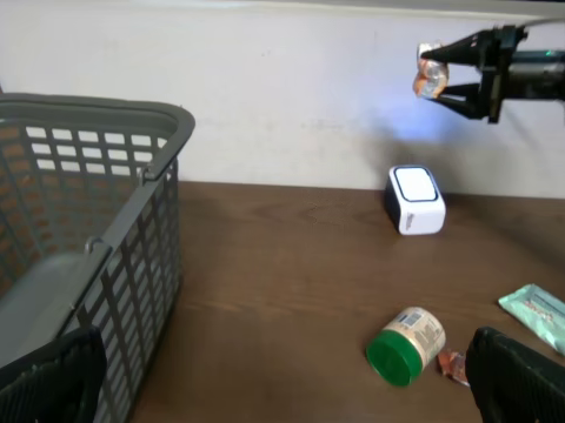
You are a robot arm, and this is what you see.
Between the spot at column 560, row 126 and the spot at column 104, row 149, the object deeper in the scene is the spot at column 560, row 126.
The z-distance from the camera to the spot at column 132, row 72 is 70 cm.
Measured from the camera, the spot at column 13, row 269 is 55 cm away.
Of the spot at column 512, row 59 and the spot at column 233, row 178, the one farther from the camera is the spot at column 233, row 178.
The straight-line distance between the spot at column 52, row 106 and the spot at column 512, row 59 is 53 cm.
